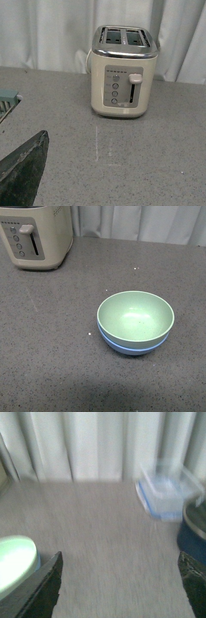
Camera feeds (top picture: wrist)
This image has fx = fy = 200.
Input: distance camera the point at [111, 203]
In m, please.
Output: 0.329
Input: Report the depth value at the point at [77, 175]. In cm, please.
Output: 37.4
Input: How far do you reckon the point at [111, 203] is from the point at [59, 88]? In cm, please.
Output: 41.5
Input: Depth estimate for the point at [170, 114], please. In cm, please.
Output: 54.6
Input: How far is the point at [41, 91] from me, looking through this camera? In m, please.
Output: 0.630
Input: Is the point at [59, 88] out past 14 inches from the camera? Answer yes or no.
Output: Yes.
